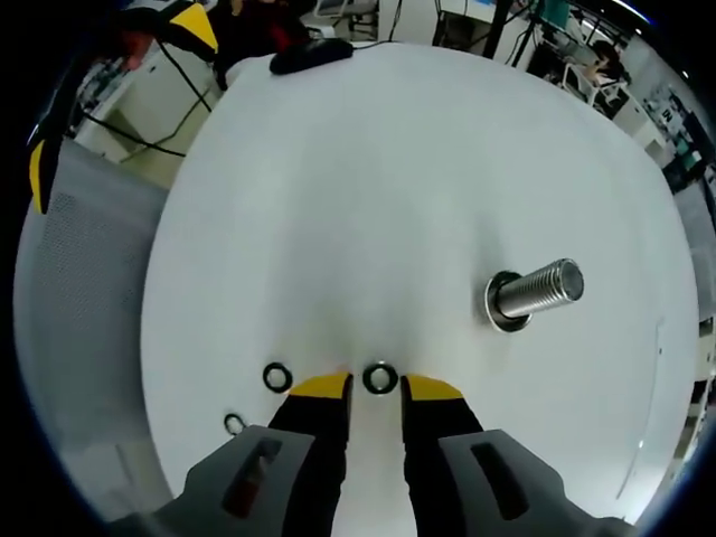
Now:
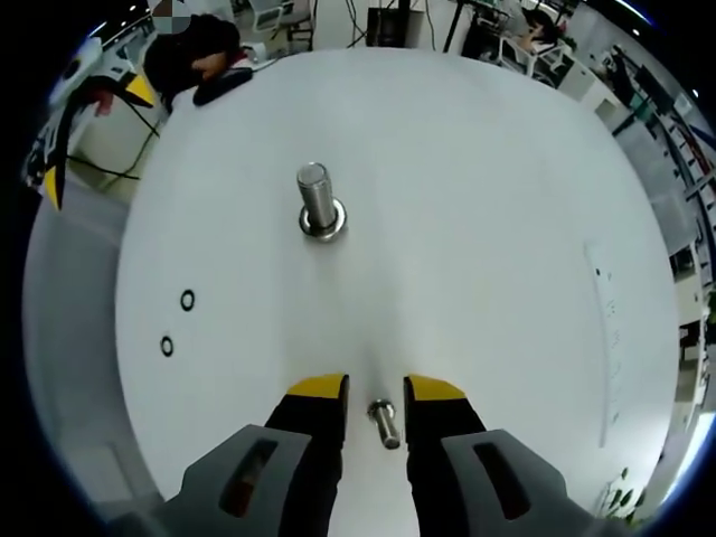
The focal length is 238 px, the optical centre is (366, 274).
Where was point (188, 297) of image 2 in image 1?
[279, 373]
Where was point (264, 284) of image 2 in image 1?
hidden
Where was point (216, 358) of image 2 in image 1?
hidden
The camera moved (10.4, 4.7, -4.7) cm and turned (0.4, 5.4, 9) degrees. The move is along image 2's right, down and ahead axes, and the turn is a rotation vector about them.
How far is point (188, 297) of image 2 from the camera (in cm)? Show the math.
Same point in image 1: (279, 373)
Lens distortion: too large to triangulate
Depth by eye ≈ 16.7 cm
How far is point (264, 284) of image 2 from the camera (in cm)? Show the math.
Same point in image 1: hidden, so can't triangulate
Depth by eye ≈ 17.3 cm
